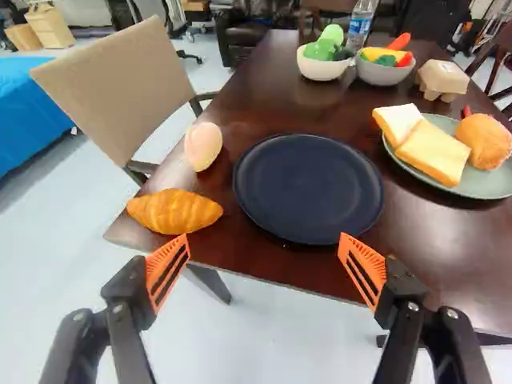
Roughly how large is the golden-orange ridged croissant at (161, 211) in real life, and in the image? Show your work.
Physical size ≈ 13.9 cm
Edges: (128, 211), (222, 211)
Apparent size = 222 - 128 = 94 px
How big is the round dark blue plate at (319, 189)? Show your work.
Physical size ≈ 24.6 cm
Edges: (234, 189), (382, 189)
Apparent size = 382 - 234 = 148 px
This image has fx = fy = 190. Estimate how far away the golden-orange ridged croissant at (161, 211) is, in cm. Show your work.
Distance from the camera = focal length · physical size / apparent size = 190 · 13.9 / 94 = 28.1 cm
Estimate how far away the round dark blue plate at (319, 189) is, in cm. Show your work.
Distance from the camera = focal length · physical size / apparent size = 190 · 24.6 / 148 = 31.6 cm
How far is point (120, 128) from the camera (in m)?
0.525
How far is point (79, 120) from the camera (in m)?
0.432
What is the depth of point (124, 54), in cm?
48.9
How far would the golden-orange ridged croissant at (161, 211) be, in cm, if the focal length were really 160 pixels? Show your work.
Distance from the camera = focal length · physical size / apparent size = 160 · 13.9 / 94 = 23.7 cm
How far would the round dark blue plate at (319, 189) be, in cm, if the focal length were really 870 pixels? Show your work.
Distance from the camera = focal length · physical size / apparent size = 870 · 24.6 / 148 = 144.6 cm
